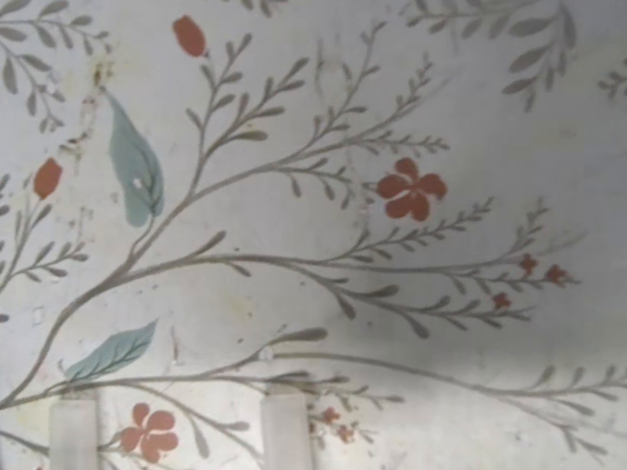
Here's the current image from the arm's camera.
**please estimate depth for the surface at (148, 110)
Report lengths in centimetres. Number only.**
13.2

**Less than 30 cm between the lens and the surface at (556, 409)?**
Yes.

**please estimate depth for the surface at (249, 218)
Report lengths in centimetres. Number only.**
13.2

